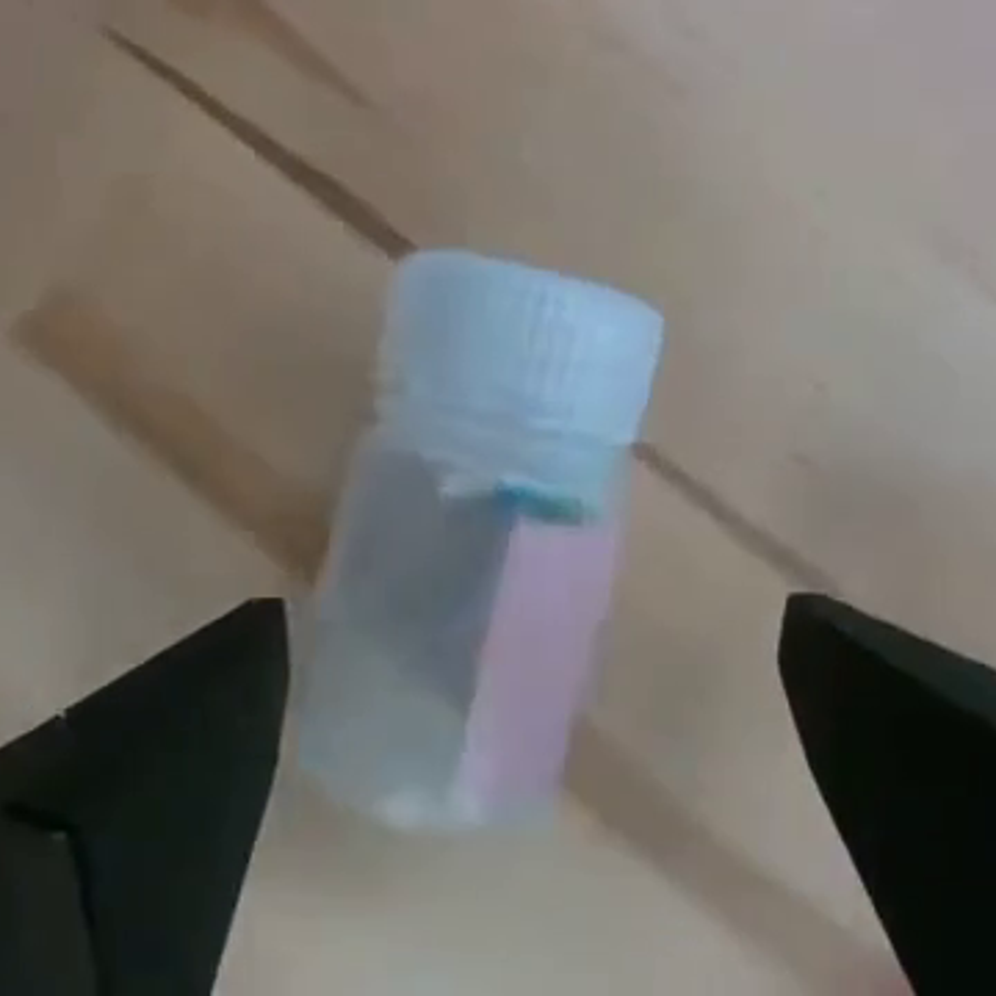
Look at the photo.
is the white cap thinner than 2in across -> yes
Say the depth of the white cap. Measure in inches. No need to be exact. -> 4in
